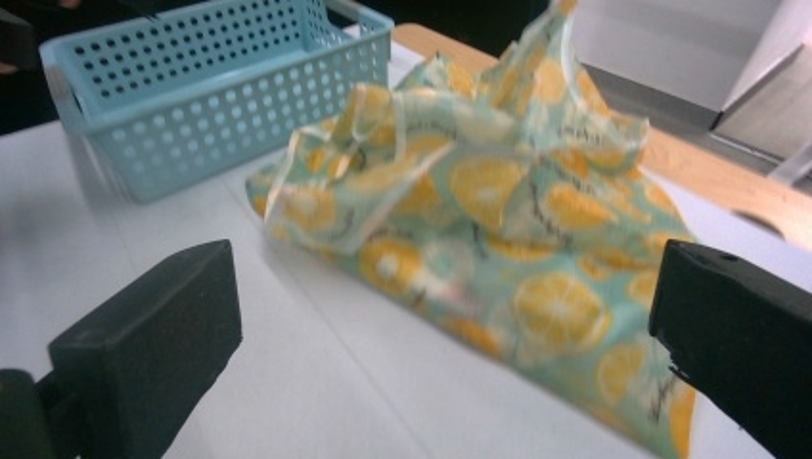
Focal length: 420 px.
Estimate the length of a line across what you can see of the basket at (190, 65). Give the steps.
Actual size: about 27.8 cm
Edges: (66, 128), (388, 50)
Size in the image = sqrt((388 - 66)^2 + (128 - 50)^2) = 331 px
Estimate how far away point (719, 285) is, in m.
0.073
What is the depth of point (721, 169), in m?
0.395
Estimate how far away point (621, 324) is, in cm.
22.1
